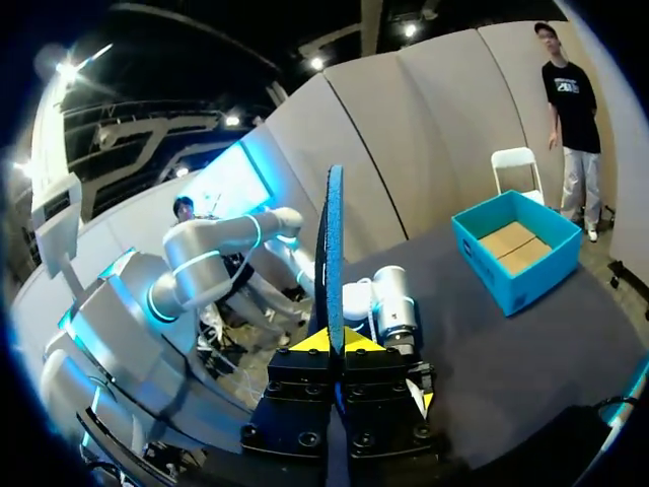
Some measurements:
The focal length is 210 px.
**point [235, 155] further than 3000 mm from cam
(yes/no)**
No.

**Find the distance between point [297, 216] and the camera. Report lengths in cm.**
Depth: 74.0 cm.

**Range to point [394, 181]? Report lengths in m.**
Roughly 1.590 m.

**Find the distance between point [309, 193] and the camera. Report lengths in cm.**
Estimated at 205.7 cm.

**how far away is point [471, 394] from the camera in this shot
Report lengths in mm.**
I'd estimate 312 mm.

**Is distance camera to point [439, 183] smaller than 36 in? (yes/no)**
No.

